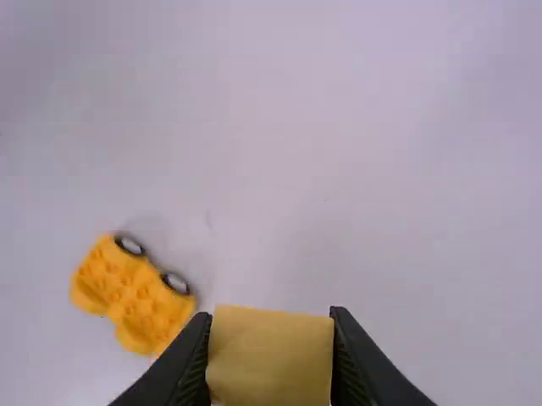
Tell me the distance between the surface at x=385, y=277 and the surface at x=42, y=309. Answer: around 0.291m
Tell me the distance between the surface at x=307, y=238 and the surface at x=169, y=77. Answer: around 0.183m
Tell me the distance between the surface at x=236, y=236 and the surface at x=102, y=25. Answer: around 0.229m
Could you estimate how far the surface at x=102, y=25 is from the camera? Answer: around 0.300m
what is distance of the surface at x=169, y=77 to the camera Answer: around 0.289m
